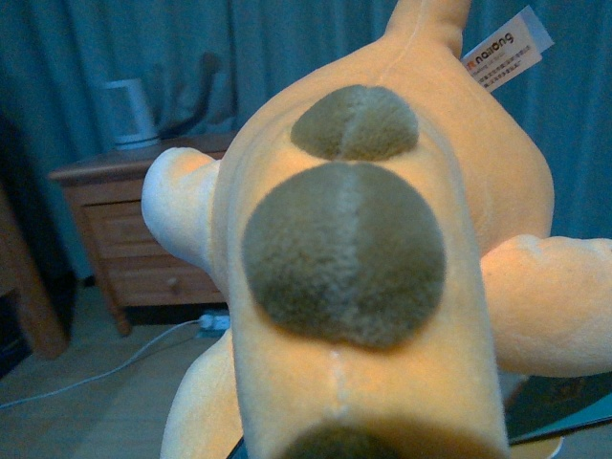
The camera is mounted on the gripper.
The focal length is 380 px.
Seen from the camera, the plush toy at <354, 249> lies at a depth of 52 mm.
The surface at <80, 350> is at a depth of 1058 mm.
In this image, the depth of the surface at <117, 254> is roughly 1007 mm.
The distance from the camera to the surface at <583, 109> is 975 mm.
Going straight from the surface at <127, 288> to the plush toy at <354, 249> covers 1126 mm.
